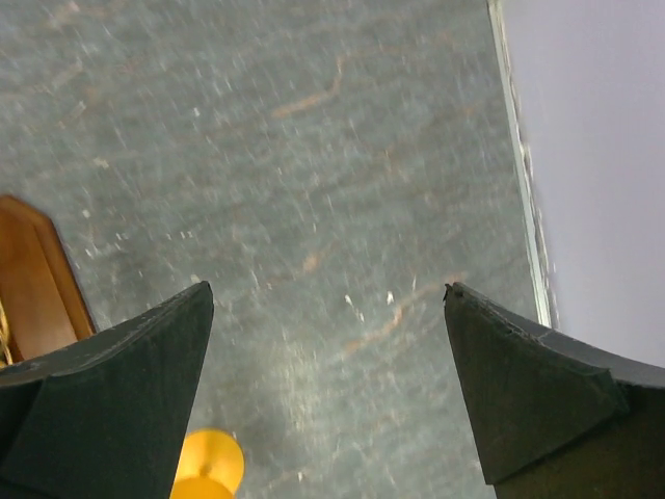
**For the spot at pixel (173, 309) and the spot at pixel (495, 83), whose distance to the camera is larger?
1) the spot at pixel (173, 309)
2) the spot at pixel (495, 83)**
2

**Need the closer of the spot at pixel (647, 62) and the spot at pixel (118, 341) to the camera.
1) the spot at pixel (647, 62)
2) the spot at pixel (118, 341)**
2

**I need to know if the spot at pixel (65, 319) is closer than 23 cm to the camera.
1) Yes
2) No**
2

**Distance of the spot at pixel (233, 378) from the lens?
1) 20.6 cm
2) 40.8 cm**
2

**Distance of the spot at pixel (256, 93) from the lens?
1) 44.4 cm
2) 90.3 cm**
1

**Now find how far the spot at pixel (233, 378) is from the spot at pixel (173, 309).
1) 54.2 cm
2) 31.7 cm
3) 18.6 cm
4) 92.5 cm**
2

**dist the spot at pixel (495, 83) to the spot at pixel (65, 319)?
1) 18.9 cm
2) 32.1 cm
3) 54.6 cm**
3

